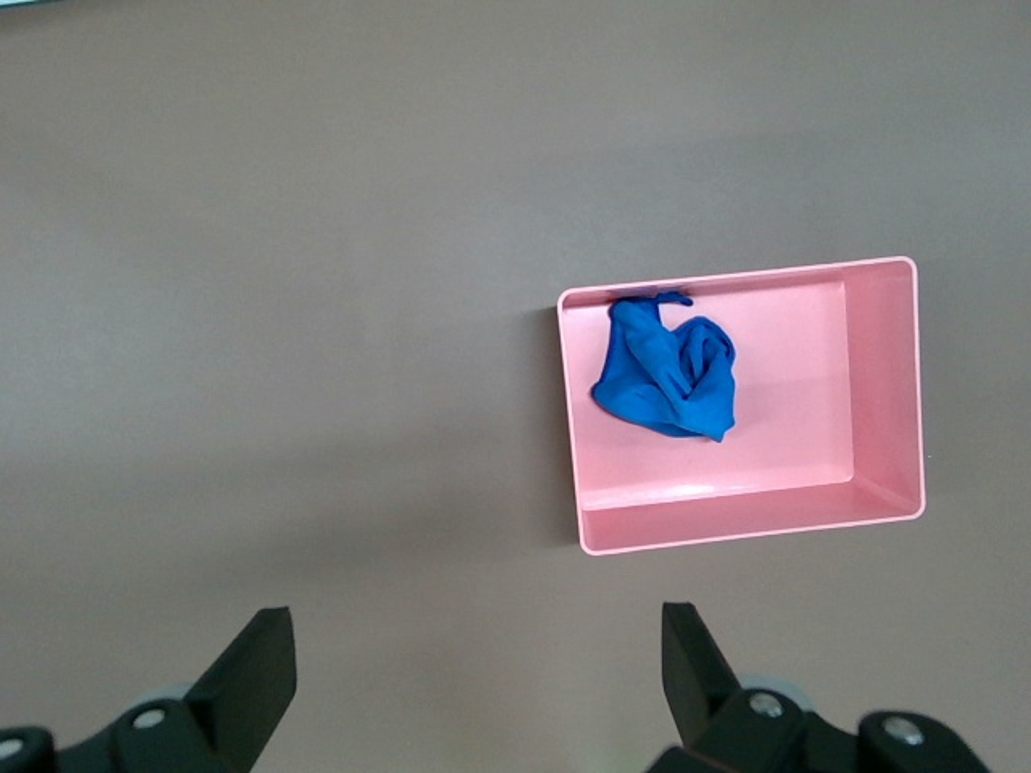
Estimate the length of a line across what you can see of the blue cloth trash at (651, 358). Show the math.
True size ≈ 12.5 cm
Edge pixels: (607, 349), (731, 377)
Size in the image = √((731 - 607)² + (377 - 349)²) = 127 px
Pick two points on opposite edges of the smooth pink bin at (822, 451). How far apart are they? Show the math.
True size ≈ 33.0 cm
Edge pixels: (569, 423), (918, 389)
Size in the image = √((918 - 569)² + (423 - 389)²) = 351 px
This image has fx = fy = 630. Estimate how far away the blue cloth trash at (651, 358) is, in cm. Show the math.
Distance from the camera = focal length × true size / size in the image = 630 × 12.5 / 127 = 62.0 cm
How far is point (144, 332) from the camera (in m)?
0.633
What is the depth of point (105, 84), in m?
0.608
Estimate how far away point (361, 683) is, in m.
0.678
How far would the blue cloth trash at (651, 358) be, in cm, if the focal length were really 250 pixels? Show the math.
Distance from the camera = focal length × true size / size in the image = 250 × 12.5 / 127 = 24.6 cm
